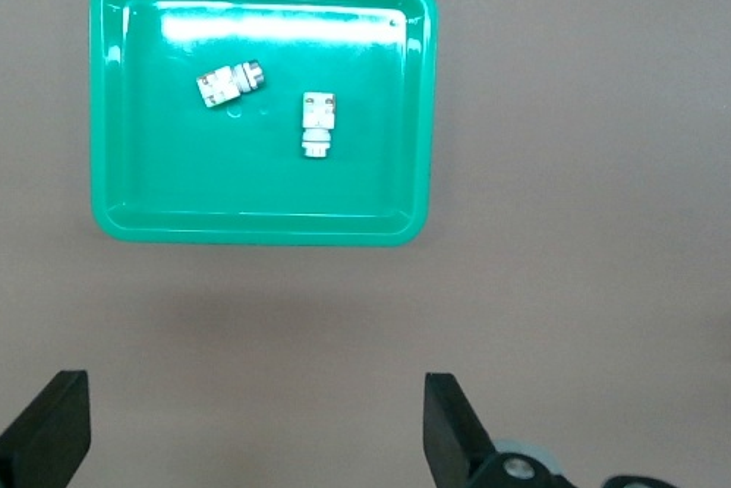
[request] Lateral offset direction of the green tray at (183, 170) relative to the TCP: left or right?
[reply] left
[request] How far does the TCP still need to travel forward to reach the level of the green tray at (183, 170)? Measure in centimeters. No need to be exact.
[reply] about 42 cm
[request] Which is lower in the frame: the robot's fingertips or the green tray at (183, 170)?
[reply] the robot's fingertips
